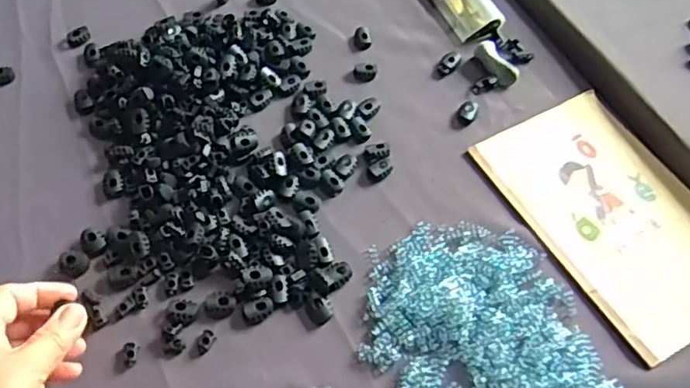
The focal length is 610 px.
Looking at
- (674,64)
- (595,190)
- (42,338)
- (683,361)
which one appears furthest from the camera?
(674,64)

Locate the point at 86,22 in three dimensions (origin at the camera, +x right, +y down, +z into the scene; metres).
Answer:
(-0.257, -0.170, 0.569)

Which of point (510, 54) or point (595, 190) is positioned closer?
point (595, 190)

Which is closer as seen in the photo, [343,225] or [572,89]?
[343,225]

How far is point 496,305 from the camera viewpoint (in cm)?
48.2

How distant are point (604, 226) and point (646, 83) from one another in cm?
15.8

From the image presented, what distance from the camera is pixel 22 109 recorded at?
51.4 centimetres

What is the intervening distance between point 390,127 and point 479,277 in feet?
0.50

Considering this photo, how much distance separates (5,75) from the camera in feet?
1.71

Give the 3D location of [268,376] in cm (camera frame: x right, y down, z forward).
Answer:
(-5.6, 12.7, 43.8)

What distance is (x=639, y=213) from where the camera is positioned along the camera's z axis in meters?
0.56

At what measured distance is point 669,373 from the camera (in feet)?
1.59

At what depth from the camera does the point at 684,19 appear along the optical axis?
66.4 centimetres

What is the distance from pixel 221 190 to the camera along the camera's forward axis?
1.600ft

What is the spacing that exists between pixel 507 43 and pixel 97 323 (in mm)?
466

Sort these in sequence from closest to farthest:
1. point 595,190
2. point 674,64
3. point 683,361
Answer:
point 683,361, point 595,190, point 674,64

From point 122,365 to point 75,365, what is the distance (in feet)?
0.11

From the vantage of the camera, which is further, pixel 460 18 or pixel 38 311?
pixel 460 18

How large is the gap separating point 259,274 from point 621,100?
379mm

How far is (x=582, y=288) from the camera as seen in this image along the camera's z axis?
1.689ft

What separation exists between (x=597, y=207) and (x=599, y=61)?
0.15 meters

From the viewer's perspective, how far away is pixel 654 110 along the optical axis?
23.14 inches

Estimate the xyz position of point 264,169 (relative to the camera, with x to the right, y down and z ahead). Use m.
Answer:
(-0.068, -0.021, 0.502)
